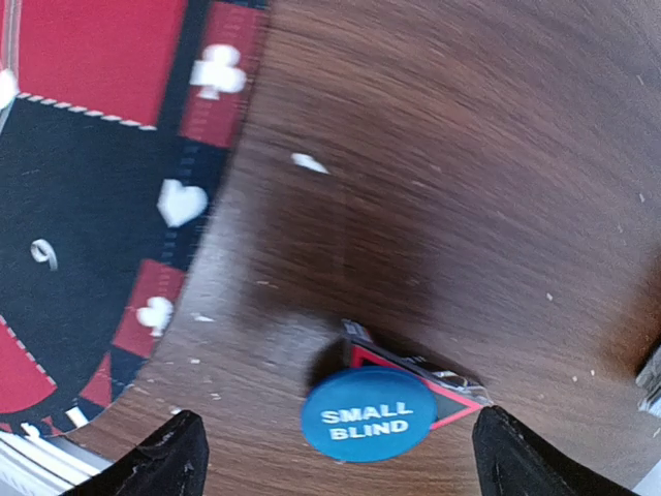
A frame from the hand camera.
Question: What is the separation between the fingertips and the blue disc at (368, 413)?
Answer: About 0.021 metres.

